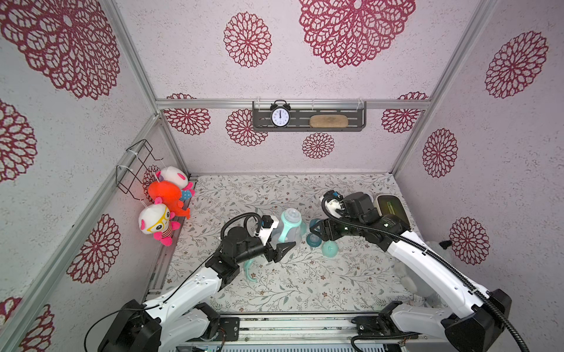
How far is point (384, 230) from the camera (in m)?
0.51
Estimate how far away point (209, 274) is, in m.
0.57
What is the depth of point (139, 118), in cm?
86.8
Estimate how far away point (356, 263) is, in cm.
91.3
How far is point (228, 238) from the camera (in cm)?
59.8
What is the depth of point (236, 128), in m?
1.06
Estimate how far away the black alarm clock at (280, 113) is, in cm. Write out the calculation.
Edge pixels: (280, 99), (280, 127)
True size ~ 12.6 cm
Apparent size = 127 - 99 = 28 px
Focal length ~ 220 px
Depth = focal length * true size / apparent size = 220 * 12.6 / 28 = 99.0 cm
